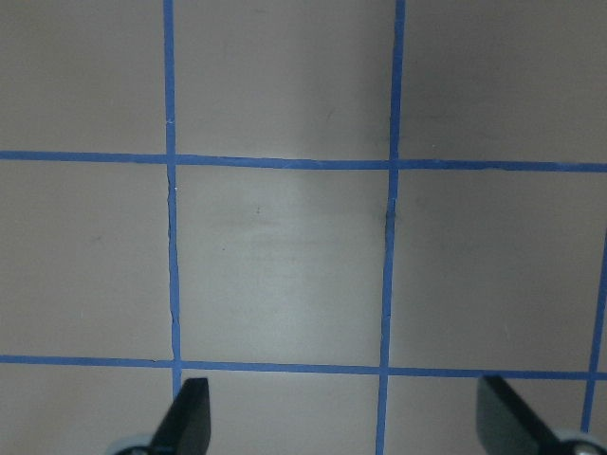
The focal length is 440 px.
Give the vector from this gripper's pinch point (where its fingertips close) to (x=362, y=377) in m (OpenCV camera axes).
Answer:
(0.052, 0.118, 0.351)

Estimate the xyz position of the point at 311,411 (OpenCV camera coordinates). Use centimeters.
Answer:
(0.5, 21.9, 51.9)

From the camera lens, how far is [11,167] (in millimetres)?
482

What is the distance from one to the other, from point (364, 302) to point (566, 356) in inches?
9.50

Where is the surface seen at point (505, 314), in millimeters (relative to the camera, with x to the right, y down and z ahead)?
(224, 99, 496)

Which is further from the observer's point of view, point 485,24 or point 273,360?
point 273,360

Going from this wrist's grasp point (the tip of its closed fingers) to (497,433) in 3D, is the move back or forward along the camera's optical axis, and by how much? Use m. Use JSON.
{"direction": "back", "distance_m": 0.031}

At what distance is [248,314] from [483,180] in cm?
30.0

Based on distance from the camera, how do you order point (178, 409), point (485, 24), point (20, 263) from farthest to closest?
point (20, 263), point (485, 24), point (178, 409)

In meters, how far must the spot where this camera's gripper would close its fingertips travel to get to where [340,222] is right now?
0.331

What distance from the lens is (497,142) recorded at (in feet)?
1.535

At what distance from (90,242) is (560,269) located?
0.526 meters

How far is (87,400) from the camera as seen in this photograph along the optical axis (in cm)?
52.3

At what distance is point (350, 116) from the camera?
1.532ft

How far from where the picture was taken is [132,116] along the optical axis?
0.472 meters

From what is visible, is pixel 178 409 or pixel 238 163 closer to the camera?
pixel 178 409

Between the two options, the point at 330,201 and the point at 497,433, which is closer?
the point at 497,433

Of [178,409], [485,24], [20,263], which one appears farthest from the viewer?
[20,263]

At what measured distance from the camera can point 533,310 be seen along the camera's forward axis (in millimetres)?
495

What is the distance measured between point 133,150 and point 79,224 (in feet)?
0.344

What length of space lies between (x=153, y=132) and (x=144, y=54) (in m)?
0.081

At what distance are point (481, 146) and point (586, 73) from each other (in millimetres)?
130

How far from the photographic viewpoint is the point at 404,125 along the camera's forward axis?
46.7 cm

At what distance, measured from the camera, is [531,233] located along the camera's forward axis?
482 mm

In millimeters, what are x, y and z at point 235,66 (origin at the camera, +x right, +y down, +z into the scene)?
(-76, -168, 461)

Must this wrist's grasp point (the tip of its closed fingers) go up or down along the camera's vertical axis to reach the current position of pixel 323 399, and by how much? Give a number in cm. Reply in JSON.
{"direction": "down", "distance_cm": 14.5}

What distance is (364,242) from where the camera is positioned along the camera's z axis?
1.598 ft
